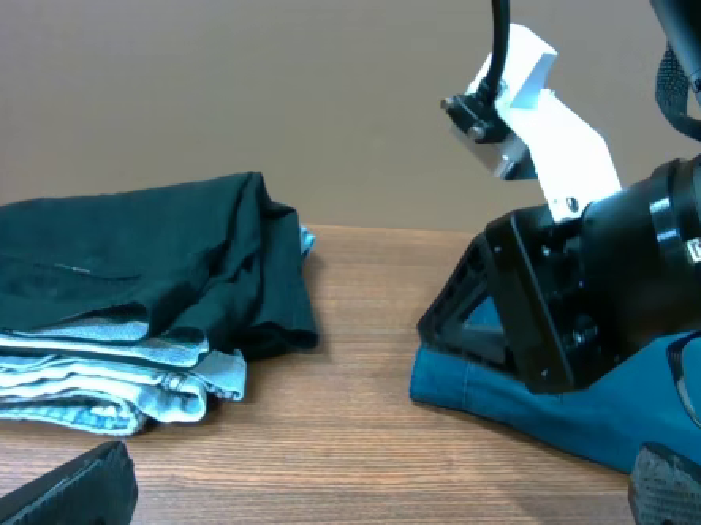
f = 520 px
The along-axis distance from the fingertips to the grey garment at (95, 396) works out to 17 centimeters.
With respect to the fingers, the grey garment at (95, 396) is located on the left.
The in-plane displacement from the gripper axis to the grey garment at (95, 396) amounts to 17 centimeters left and 12 centimeters down.
